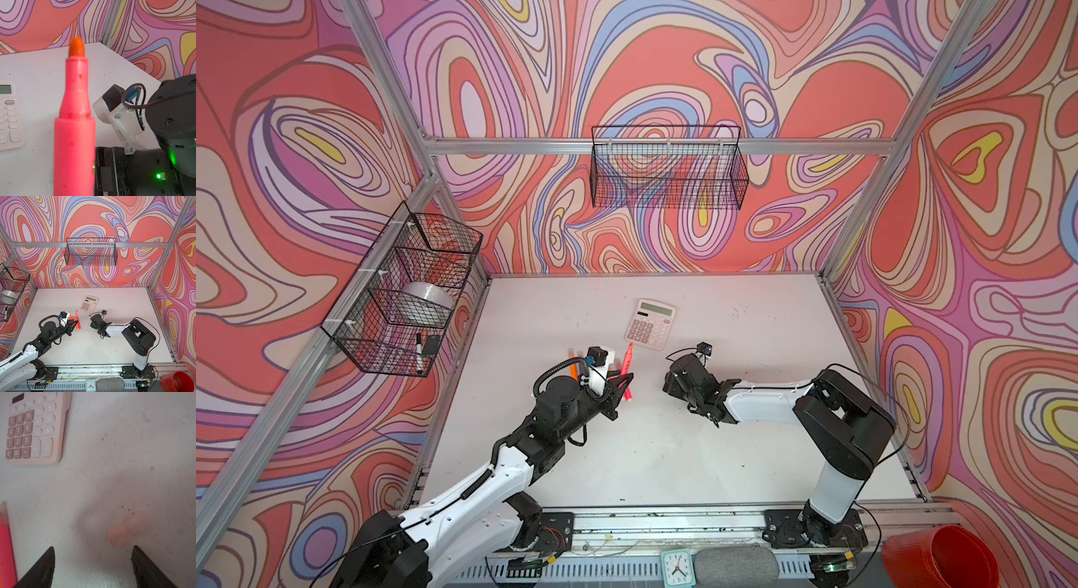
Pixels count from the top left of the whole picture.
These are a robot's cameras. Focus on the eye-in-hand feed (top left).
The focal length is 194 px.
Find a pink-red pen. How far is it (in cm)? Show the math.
Position in the image: (74, 139)
Endpoints: (53, 165), (93, 165)
Size in pixels = 93 - 53 = 40 px
Actual size ≈ 1.4 cm
Distance from the camera = focal length * actual size / size in pixels = 194 * 1.4 / 40 = 6.8 cm
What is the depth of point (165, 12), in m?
0.665
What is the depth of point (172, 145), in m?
0.149
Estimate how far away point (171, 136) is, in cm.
14.2
